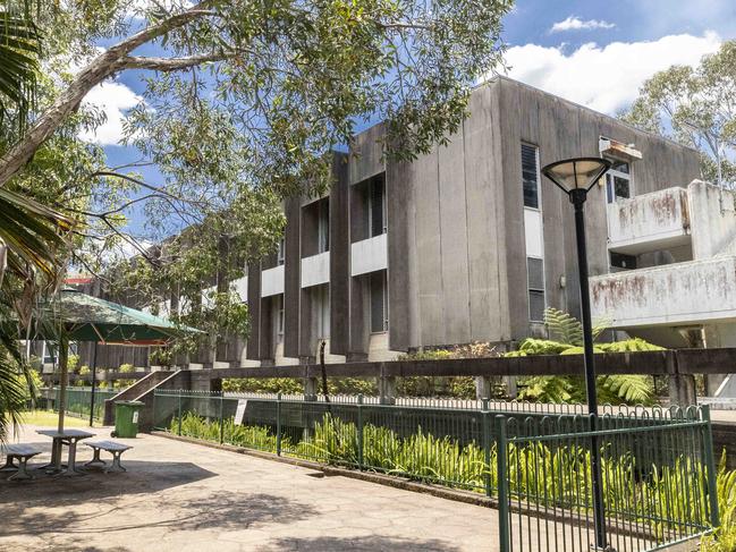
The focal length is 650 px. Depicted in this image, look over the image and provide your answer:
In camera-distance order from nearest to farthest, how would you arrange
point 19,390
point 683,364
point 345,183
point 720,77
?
point 683,364
point 19,390
point 345,183
point 720,77

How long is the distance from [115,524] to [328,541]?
2659 mm

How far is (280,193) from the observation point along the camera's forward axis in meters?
11.3

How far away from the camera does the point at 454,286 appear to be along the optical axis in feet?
62.6

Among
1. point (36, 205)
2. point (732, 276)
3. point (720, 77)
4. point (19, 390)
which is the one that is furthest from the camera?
point (720, 77)

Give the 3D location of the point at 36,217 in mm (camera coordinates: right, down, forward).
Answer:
(-2345, -418, 4590)

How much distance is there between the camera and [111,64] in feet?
26.9

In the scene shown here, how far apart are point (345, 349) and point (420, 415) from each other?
12617 mm

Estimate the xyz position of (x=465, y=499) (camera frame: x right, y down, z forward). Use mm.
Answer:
(1312, 3005, 8719)

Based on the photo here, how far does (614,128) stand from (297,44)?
17399 millimetres

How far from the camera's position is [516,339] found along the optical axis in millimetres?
17594

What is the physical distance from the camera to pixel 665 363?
308 inches

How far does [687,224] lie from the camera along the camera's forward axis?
2033 centimetres

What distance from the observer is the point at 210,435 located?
642 inches

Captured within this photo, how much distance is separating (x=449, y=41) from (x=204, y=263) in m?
5.27

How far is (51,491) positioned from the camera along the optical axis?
9.67 meters

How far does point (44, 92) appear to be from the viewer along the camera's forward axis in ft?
34.7

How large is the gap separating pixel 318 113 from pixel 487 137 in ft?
33.5

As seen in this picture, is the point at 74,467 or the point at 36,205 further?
the point at 74,467

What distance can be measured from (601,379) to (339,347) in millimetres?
10673

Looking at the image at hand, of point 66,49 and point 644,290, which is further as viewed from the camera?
point 644,290

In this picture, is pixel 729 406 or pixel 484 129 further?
pixel 484 129

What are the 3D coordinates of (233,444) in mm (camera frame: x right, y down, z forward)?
(-3178, 3980, 15266)
